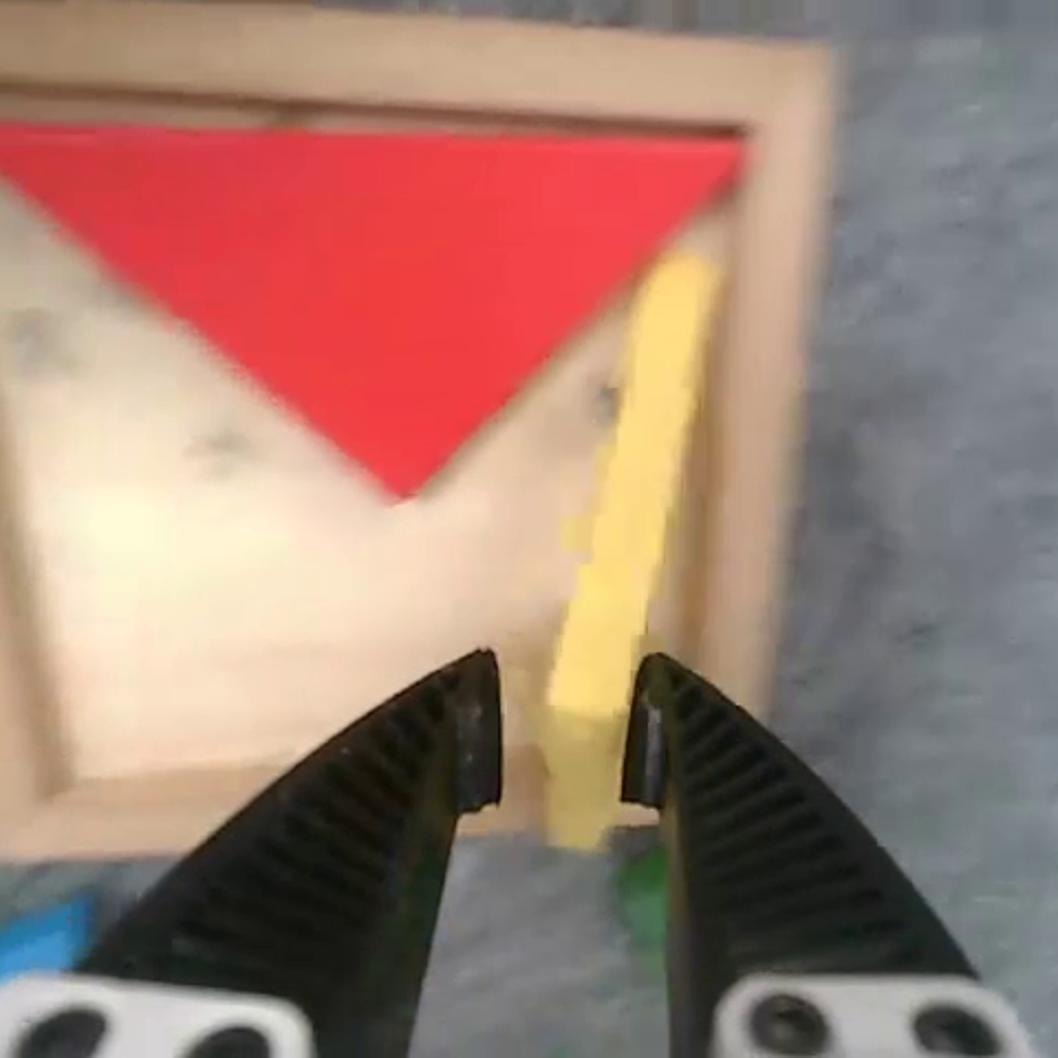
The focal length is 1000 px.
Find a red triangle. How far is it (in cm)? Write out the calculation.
Position in the image: (364, 254)
Opposite edges: (339, 449), (346, 132)
Apparent size = sqrt((346 - 339)**2 + (449 - 132)**2) = 317 px
Real size ~ 4.5 cm
Distance = focal length * real size / apparent size = 1000 * 4.5 / 317 = 14.2 cm
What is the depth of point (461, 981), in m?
0.206
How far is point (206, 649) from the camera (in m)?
0.167
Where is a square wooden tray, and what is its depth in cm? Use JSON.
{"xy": [785, 331], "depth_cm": 16.0}
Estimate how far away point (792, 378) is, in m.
0.163
